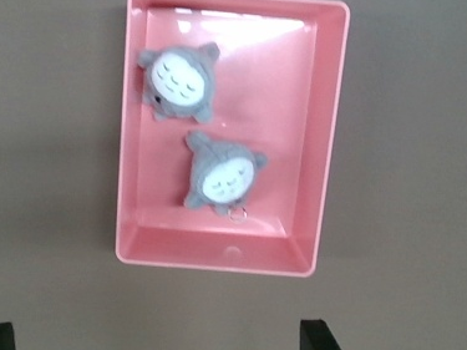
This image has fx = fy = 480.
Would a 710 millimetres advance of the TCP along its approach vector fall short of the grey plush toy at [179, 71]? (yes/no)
no
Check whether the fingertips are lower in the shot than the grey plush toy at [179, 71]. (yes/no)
yes
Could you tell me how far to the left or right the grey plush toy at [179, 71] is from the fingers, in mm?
right by 4 millimetres
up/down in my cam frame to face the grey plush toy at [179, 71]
up
